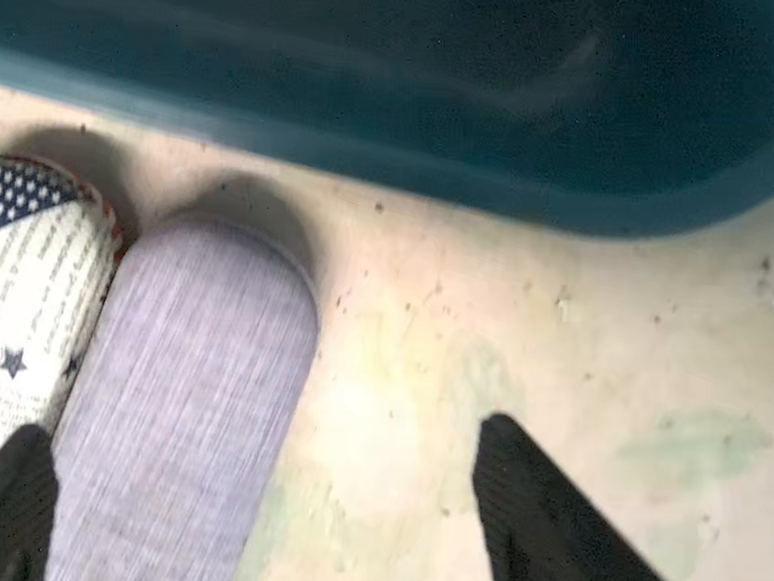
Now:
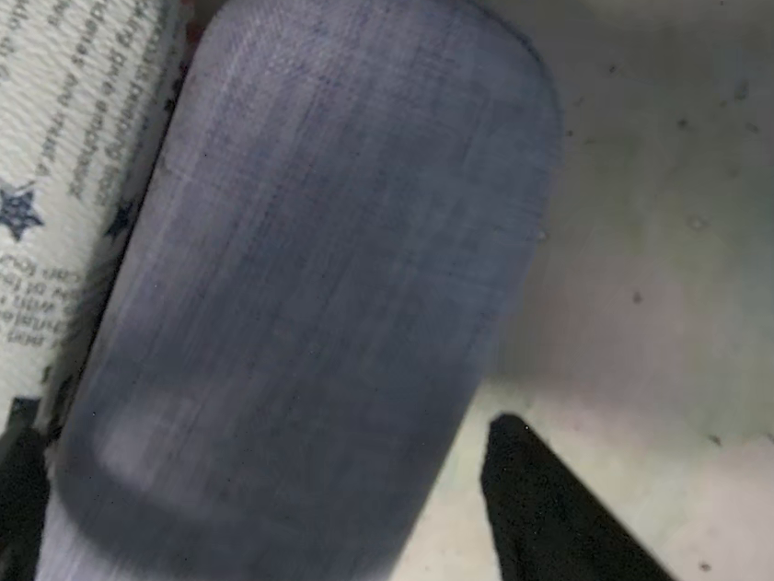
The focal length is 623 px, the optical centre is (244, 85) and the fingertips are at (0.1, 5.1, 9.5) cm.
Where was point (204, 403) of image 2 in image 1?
[112, 475]
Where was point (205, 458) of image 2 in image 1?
[111, 508]
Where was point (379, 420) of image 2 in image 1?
[211, 486]
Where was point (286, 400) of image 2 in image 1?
[157, 473]
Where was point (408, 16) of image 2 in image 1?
[226, 257]
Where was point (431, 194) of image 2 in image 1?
[236, 354]
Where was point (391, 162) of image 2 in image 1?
[214, 336]
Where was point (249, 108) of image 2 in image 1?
[140, 307]
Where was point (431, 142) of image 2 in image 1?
[236, 325]
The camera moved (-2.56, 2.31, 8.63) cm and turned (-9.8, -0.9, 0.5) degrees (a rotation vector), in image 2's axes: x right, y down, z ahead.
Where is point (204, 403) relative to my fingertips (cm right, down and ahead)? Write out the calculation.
In image 1: (112, 475)
Lens distortion: small
With the camera's turn undone = (112, 475) rotated by (9.8, 0.9, -0.5) degrees = (136, 340)
Disparity in x = 136 - 204 = -68 px
Pixels from centre = 136 - 244 = -108 px
Depth = (focal length * move right - pixels from centre * move ahead) / disparity = (623 * (-2.56) - (-108) * 8.63) / (-68) = (-1594.88 - (-932.04)) / (-68) = -662.84 / (-68) = 9.7 cm
Right of the camera ~ -0.6 cm
Down from the camera ~ 4.6 cm
Offset = (right, down, depth) - fingertips = (-0.6, 4.6, 9.7) - (0.1, 5.1, 9.5) = (-0.7, -0.5, 0.2) cm
Would closing now pinch that exact spot? yes
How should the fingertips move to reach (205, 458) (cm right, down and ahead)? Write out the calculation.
In image 1: (111, 508)
Lens distortion: small, but non-square pixels can throw off triangulation
Depth ~ 9.2 cm
Right of the camera ~ -0.6 cm
Down from the camera ~ 5.2 cm
Offset = (right, down, depth) - fingertips = (-0.6, 5.2, 9.2) - (0.1, 5.1, 9.5) = (-0.7, 0.1, -0.3) cm
Would closing now pinch that exact spot? yes
